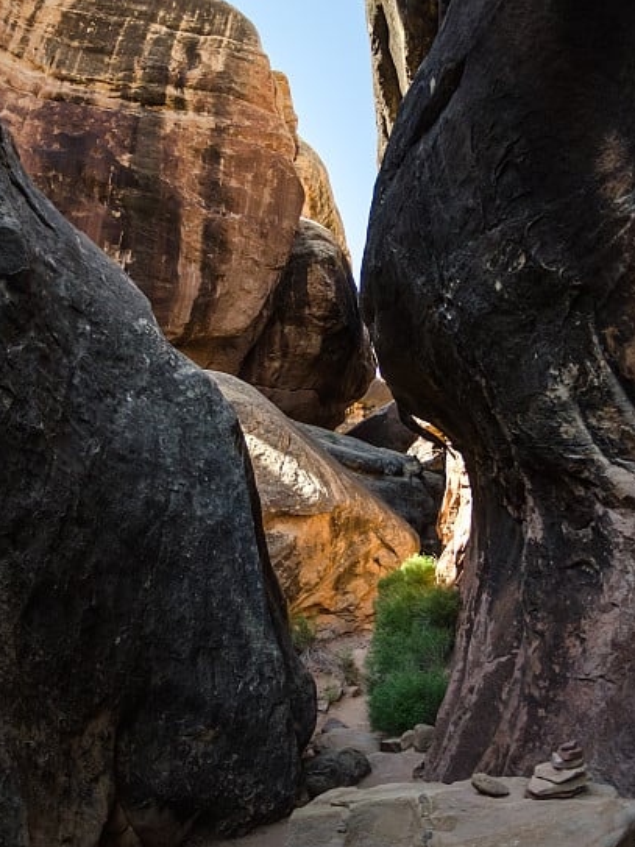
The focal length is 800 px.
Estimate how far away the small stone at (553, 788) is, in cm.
416.4
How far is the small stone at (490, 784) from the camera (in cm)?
436.3
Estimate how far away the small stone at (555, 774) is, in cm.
423.8
